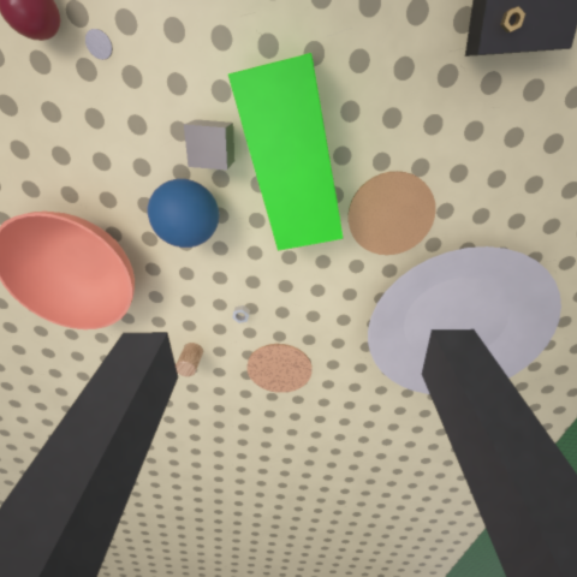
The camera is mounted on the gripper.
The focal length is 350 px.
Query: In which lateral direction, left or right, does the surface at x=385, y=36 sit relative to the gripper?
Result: right
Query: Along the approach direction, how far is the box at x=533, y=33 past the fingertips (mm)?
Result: 243 mm
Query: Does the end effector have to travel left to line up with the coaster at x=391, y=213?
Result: no
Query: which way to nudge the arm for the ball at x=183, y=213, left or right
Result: left
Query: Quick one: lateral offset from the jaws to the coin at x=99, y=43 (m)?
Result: left 0.170 m
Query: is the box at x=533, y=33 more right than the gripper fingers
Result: yes
